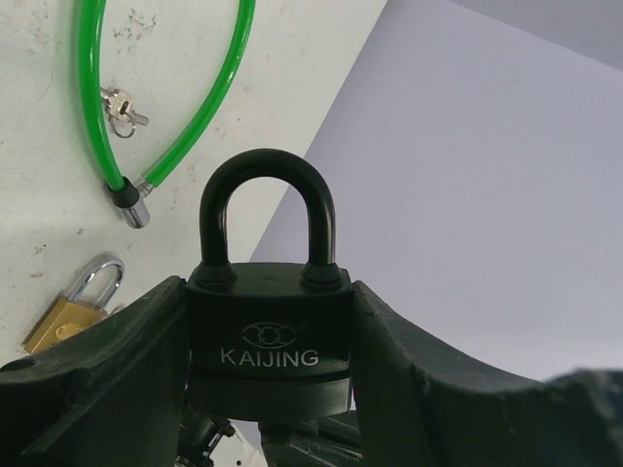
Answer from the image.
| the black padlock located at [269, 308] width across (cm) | 5.1 |
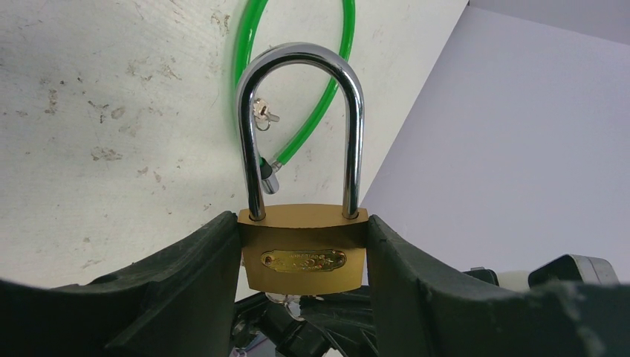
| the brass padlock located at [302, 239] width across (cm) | 4.6 |
